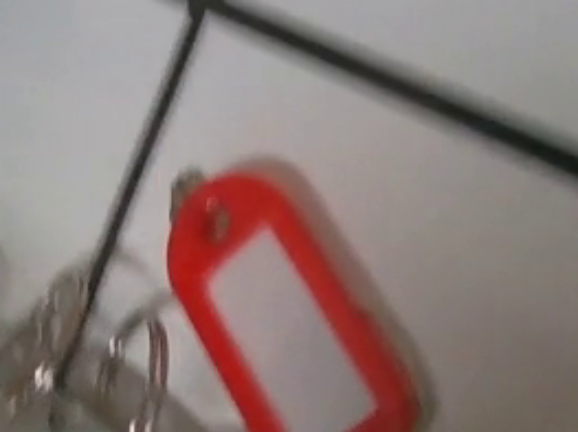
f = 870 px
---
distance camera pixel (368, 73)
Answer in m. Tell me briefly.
The z-distance from the camera to pixel (368, 73) is 0.116 m.
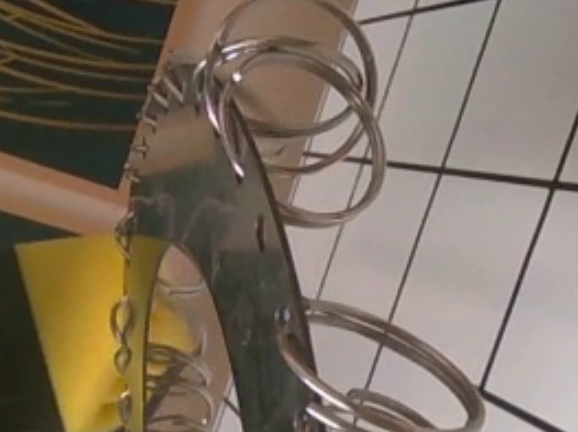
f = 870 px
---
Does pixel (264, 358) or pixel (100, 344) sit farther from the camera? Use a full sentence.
Of pixel (264, 358) and pixel (100, 344), the one sitting further away is pixel (100, 344).
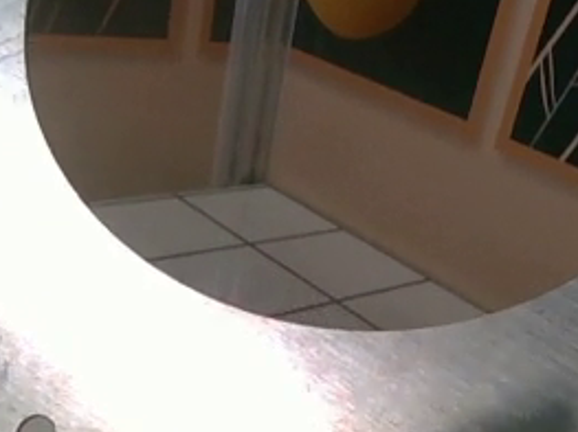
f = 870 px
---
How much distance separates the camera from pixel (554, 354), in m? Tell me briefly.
The image puts pixel (554, 354) at a depth of 0.093 m.
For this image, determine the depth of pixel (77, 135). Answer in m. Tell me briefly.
Pixel (77, 135) sits 0.750 m from the camera.
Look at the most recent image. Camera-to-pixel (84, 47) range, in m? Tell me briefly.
In camera coordinates, pixel (84, 47) has a depth of 0.734 m.
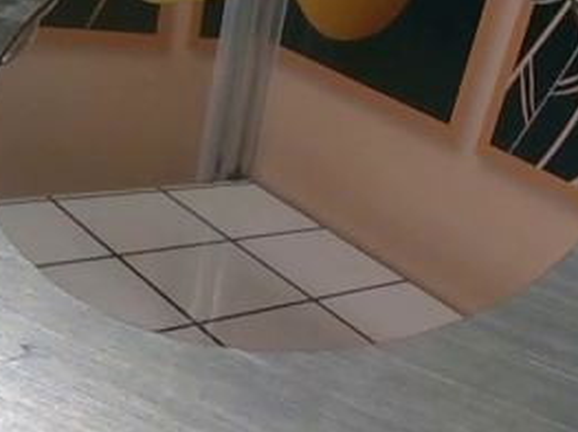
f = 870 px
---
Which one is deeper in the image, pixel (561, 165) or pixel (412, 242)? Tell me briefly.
For pixel (412, 242) versus pixel (561, 165), the deeper object is pixel (412, 242).
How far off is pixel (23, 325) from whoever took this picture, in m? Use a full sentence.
The distance from the camera to pixel (23, 325) comes out to 0.097 m.
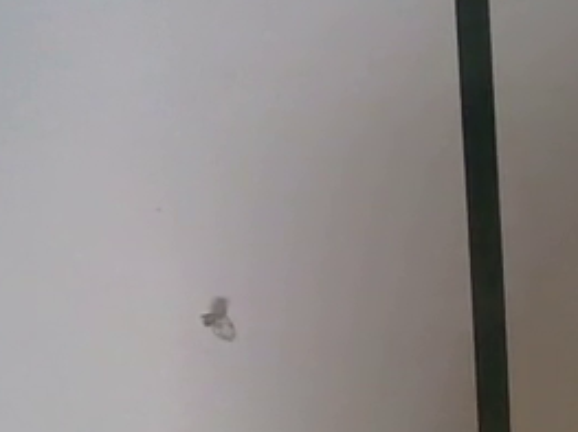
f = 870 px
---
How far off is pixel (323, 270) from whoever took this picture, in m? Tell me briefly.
The z-distance from the camera to pixel (323, 270) is 0.111 m.
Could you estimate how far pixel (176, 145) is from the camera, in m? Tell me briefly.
The image puts pixel (176, 145) at a depth of 0.122 m.
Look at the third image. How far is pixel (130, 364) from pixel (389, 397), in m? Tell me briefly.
The distance from pixel (130, 364) to pixel (389, 397) is 0.029 m.
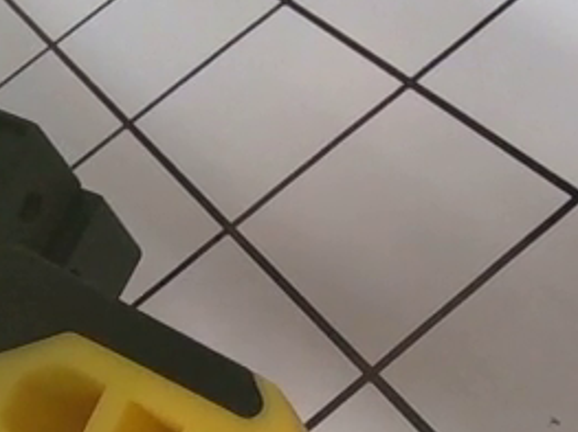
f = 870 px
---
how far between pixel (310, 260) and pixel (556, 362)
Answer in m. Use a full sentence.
The vector from pixel (310, 260) to pixel (556, 362) has a length of 0.106 m.
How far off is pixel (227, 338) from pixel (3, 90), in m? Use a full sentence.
A straight line from pixel (3, 90) to pixel (227, 338) would be 0.239 m long.
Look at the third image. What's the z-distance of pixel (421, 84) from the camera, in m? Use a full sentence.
Seen from the camera, pixel (421, 84) lies at a depth of 0.711 m.
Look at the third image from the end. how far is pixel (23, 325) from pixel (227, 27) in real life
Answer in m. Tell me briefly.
From pixel (227, 27) to pixel (23, 325) it is 0.752 m.
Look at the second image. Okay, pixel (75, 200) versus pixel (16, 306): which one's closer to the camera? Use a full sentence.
Of pixel (16, 306) and pixel (75, 200), the one nearer the lens is pixel (16, 306).
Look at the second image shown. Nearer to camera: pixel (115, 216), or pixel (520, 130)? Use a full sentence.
Of pixel (115, 216) and pixel (520, 130), the shallower in depth is pixel (520, 130).
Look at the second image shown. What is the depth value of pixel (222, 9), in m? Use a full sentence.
From where the picture was taken, pixel (222, 9) is about 0.727 m away.
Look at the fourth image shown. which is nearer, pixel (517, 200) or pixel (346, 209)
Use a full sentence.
Measured from the camera, the closer of pixel (517, 200) and pixel (346, 209) is pixel (517, 200).
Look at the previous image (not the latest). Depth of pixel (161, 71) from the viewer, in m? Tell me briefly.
Pixel (161, 71) lies at roughly 0.123 m from the camera.
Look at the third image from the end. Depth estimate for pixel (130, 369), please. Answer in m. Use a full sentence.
From the look of it, pixel (130, 369) is 0.093 m from the camera.
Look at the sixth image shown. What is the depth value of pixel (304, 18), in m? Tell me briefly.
The depth of pixel (304, 18) is 0.438 m.
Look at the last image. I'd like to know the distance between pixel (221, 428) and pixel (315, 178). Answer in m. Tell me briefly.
Pixel (221, 428) and pixel (315, 178) sit about 0.266 m from each other.
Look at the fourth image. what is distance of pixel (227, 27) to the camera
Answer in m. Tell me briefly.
Pixel (227, 27) is at a depth of 0.826 m.
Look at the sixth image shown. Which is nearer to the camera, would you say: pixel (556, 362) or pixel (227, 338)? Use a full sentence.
Pixel (556, 362) and pixel (227, 338) differ in depth, and the closer of them is pixel (556, 362).
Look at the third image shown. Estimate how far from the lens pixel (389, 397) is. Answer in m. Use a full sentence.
The distance from the camera to pixel (389, 397) comes out to 0.093 m.
